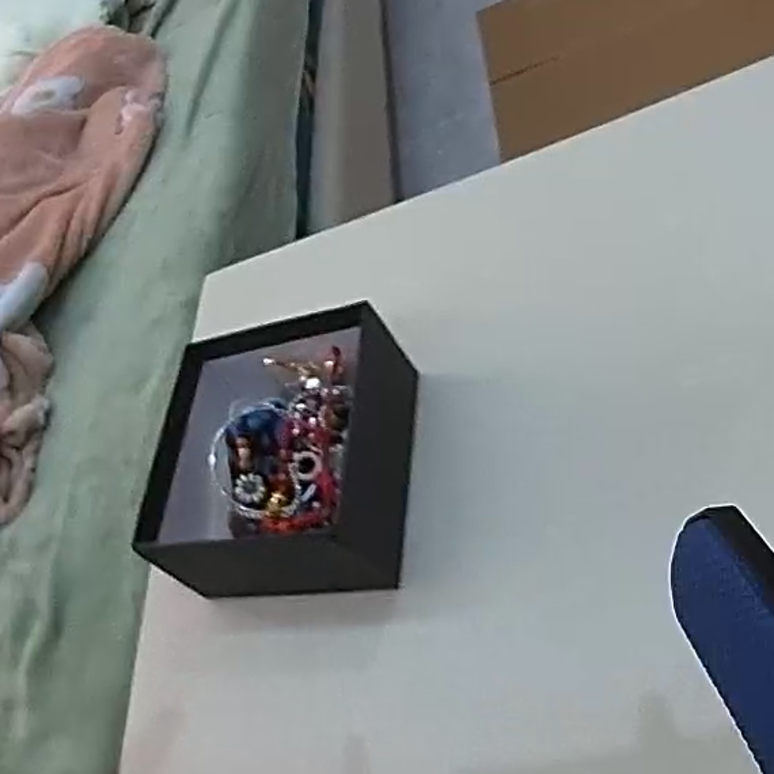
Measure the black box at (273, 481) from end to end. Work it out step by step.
Physical size ≈ 12.6 cm
Edge pixels: (264, 594), (288, 320)
Apparent size = sqrt((288 - 264)^2 + (594 - 320)^2) = 275 px
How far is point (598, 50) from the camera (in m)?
1.202
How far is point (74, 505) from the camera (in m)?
0.470
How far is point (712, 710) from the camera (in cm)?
22.9
